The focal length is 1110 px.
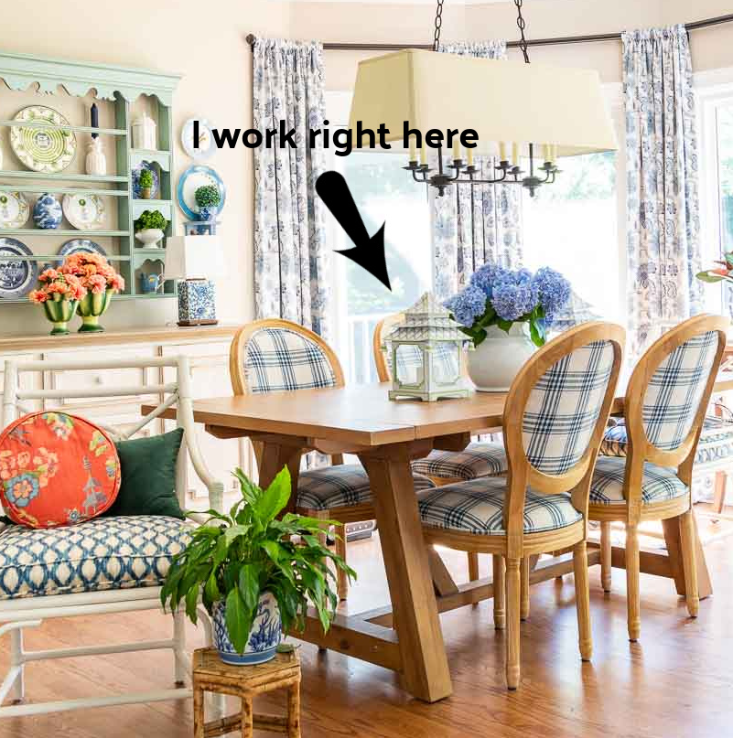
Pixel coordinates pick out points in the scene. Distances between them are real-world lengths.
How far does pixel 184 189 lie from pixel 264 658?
10.8 feet

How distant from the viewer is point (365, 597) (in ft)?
13.5

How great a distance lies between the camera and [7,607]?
2.55m

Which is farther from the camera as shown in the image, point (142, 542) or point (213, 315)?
point (213, 315)

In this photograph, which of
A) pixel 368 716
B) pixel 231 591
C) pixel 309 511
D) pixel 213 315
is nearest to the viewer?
pixel 231 591

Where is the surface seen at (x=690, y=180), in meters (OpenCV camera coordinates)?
(1.62, -0.94, 5.53)

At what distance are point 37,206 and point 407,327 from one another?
2.14 metres

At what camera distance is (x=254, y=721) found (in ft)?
8.61

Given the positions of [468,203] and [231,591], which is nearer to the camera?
[231,591]

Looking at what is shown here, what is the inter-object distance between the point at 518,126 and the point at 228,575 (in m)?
1.61

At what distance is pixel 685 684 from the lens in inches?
120

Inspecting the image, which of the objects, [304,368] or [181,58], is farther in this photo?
[181,58]

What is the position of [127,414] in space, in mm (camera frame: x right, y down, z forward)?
(-980, 188, 4564)

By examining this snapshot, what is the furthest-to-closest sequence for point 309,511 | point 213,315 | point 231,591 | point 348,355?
point 348,355
point 213,315
point 309,511
point 231,591

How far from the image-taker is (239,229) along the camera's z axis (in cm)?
560

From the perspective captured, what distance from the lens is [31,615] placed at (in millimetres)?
2555

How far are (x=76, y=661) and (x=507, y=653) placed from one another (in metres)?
1.34

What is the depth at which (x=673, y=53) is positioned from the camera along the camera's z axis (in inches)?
218

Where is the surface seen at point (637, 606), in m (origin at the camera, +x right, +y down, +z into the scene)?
(0.85, 0.75, 3.44)

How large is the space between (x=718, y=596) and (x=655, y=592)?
0.23 m

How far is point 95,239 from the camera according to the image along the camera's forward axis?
5039mm

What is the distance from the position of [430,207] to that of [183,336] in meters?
1.77

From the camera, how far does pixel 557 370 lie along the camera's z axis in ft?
9.85
